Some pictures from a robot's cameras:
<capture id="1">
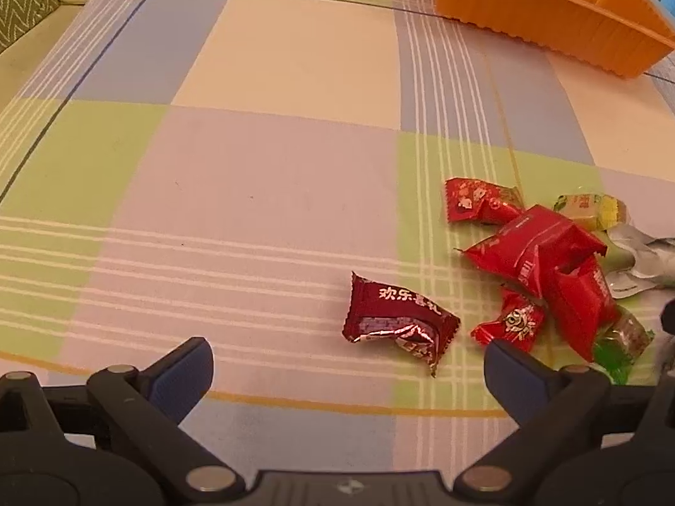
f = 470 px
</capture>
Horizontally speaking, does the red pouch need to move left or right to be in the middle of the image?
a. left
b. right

a

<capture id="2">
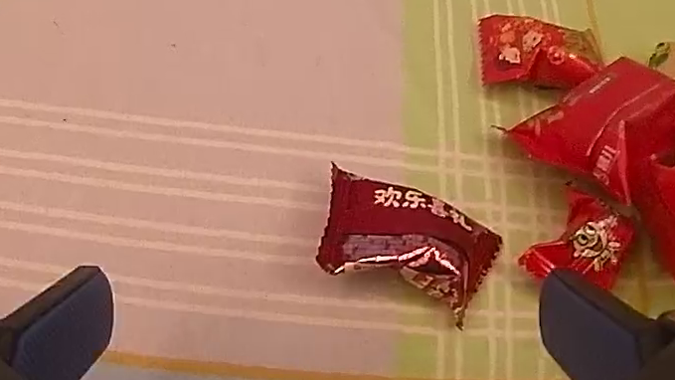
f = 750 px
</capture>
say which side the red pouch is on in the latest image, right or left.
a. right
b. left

a

